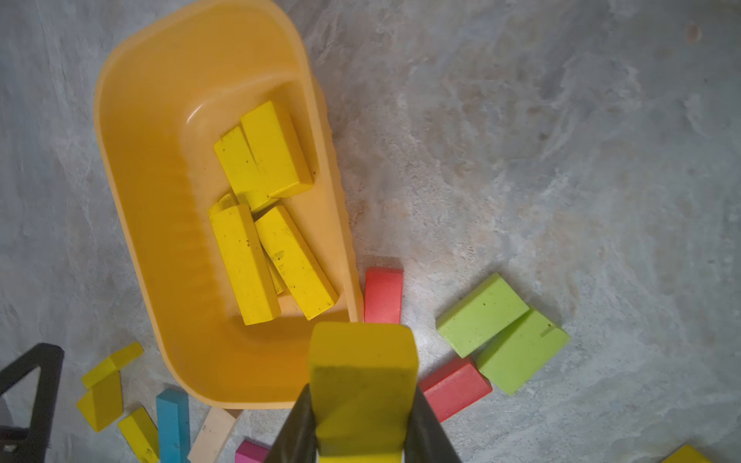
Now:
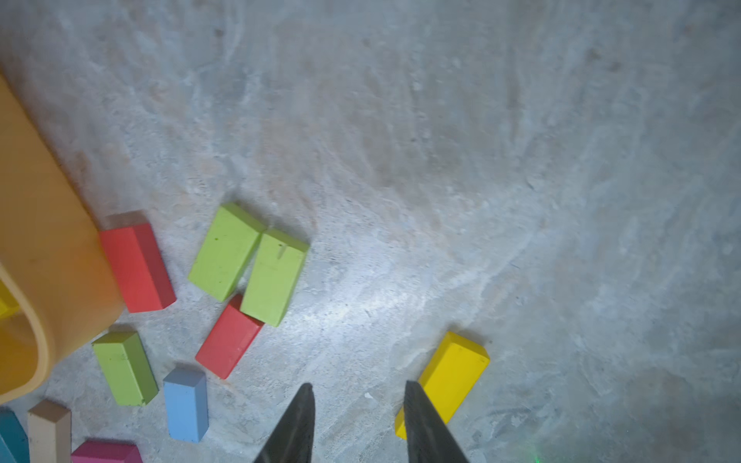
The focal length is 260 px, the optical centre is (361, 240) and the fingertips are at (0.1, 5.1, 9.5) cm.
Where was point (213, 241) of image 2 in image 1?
[480, 305]
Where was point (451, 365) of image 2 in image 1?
out of view
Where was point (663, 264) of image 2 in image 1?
out of view
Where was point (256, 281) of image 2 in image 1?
[508, 350]
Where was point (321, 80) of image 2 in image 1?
[630, 192]
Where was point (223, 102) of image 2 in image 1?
[523, 190]
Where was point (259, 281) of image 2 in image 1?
[512, 350]
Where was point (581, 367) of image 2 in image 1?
out of view
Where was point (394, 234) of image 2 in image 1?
[657, 338]
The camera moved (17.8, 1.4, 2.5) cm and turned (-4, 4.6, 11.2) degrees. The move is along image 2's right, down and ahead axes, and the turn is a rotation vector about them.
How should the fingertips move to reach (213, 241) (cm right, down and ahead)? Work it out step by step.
In image 1: (480, 305)
Lens distortion: small
Corrected for the turn = (480, 305) rotated by (4, -4.6, -11.2) degrees = (463, 263)
Disparity in x = 463 - 213 = 250 px
Pixels from centre = 463 - 361 = 102 px
Depth = (focal length · move right - pixels from centre · move ahead) / disparity = (260 · 17.8 - 102 · 2.5) / 250 = (4628 - 255) / 250 = 4373 / 250 = 17.5 cm
Right of the camera = (x - centre x) · depth / focal length = (213 - 361) · 17.5 / 260 = -10.0 cm
Down from the camera = (y - centre y) · depth / focal length = (241 - 240) · 17.5 / 260 = 0.1 cm
From the fingertips = (right, down, depth) - fingertips = (-10.0, 0.1, 17.5) - (0.1, 5.1, 9.5) = (-10.1, -5.0, 8.0) cm
Between the fingers? no
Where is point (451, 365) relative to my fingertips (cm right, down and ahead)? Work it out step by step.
In image 1: out of view, so can't triangulate
Estimated depth ≈ 18.2 cm
Right of the camera ≈ 6.3 cm
Down from the camera ≈ 8.1 cm
From the fingertips = (right, down, depth) - fingertips = (6.3, 8.1, 18.2) - (0.1, 5.1, 9.5) = (6.2, 3.0, 8.7) cm
Between the fingers? no
